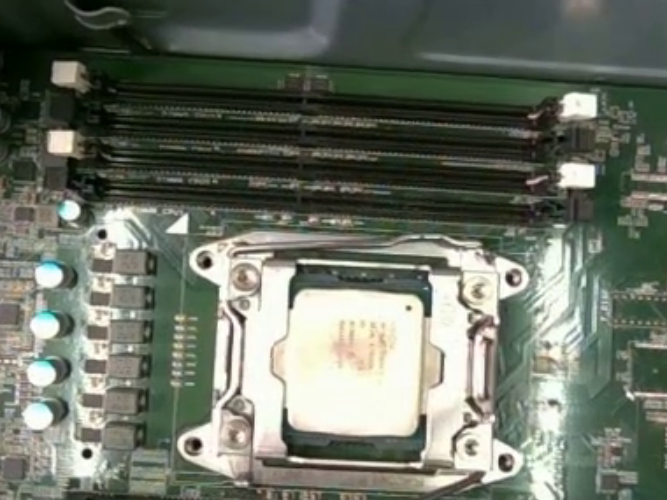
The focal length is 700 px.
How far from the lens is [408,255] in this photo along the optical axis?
21.2 centimetres

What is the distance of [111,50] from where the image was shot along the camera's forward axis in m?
0.21

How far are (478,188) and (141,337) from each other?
111 mm

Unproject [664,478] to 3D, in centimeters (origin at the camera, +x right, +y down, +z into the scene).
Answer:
(10.1, 7.0, 21.2)

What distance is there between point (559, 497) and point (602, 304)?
60mm

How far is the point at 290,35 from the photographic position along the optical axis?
208mm

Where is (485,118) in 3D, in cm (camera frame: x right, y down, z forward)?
(4.6, -4.0, 21.5)

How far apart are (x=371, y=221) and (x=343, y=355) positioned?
0.04 metres

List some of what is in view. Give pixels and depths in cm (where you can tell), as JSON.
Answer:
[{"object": "green motherboard", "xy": [653, 362], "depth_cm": 21.5}, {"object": "thin silver window-frame cpu cover", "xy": [471, 351]}]

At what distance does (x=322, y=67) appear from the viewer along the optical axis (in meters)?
0.22

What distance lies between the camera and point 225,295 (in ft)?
0.67

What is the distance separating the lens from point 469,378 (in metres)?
0.20

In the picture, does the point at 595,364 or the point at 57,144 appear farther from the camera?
the point at 595,364

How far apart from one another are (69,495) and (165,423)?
0.03 m

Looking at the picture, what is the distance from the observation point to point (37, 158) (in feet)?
0.69

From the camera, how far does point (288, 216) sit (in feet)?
0.69
